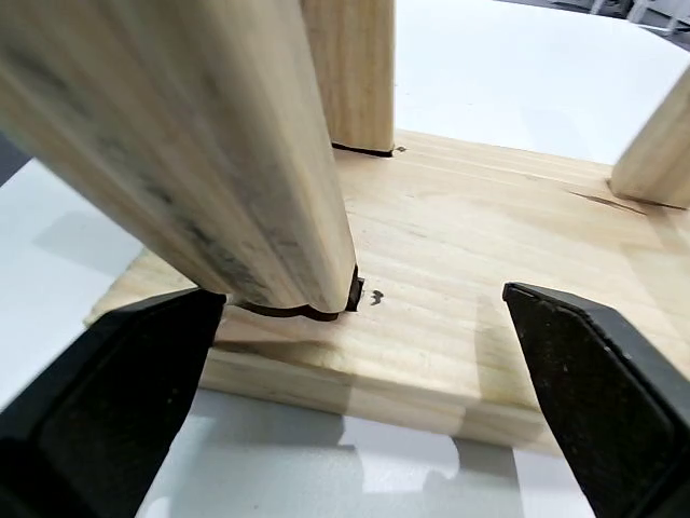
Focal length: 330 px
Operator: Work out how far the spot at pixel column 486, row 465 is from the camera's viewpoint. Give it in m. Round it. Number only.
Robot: 0.11
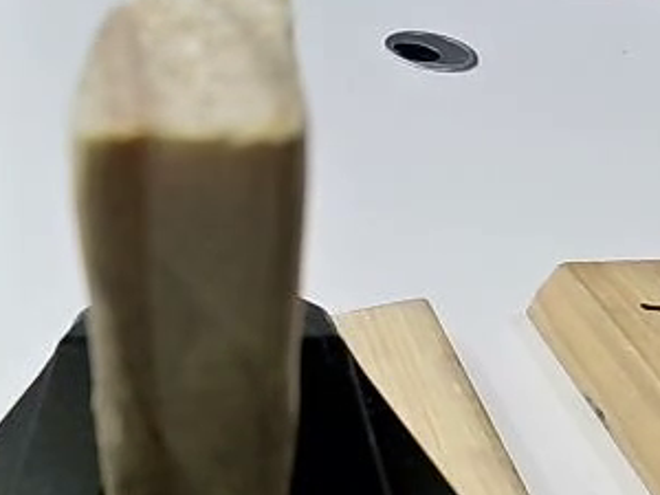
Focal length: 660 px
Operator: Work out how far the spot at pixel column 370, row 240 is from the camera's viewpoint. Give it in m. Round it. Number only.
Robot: 0.28
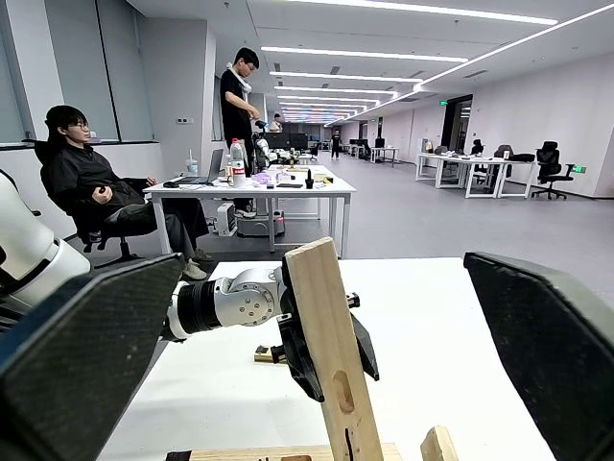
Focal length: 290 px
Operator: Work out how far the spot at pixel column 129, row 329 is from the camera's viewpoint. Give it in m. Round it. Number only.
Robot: 0.07
